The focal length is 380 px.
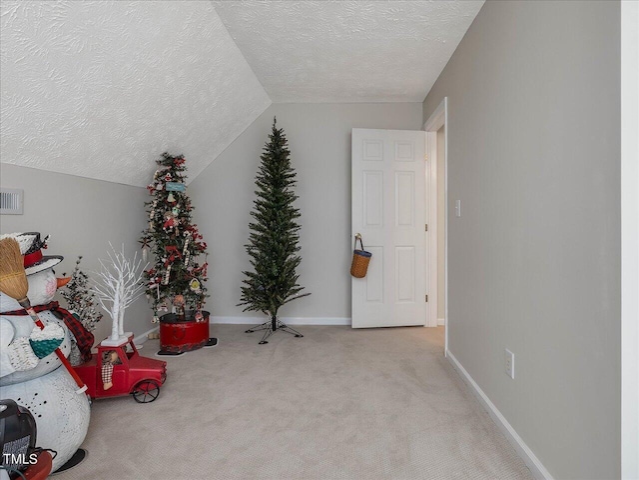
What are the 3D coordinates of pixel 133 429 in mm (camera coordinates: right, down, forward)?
(-992, 1008, 2012)

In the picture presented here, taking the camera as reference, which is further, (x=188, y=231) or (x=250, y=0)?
(x=188, y=231)

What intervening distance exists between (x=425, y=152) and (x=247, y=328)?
270cm

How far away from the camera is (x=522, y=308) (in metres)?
1.80

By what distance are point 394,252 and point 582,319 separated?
272 centimetres

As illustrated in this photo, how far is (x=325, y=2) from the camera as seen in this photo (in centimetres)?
235

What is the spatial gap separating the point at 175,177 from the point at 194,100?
2.24 feet

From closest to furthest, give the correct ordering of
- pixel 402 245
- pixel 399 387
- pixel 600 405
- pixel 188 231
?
pixel 600 405, pixel 399 387, pixel 188 231, pixel 402 245

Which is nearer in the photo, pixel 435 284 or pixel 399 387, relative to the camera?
pixel 399 387

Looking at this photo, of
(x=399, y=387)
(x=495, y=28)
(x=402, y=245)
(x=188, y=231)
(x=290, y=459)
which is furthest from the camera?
(x=402, y=245)

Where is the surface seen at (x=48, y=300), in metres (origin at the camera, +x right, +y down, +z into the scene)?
(-1.29, 0.29, 1.80)

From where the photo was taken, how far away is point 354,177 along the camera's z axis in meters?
4.00

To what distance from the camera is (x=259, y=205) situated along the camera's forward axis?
3783 mm

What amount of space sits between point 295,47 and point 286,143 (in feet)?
4.13

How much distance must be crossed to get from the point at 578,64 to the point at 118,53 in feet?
7.30

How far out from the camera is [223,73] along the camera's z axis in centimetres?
309

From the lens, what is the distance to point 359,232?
4.03 meters

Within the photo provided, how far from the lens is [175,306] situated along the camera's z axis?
11.0ft

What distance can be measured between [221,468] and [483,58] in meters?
2.67

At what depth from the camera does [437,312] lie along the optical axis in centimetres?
416

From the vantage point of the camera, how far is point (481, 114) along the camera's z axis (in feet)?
7.70

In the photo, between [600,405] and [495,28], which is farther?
[495,28]

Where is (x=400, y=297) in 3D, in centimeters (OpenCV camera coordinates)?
(87, 62, 405)
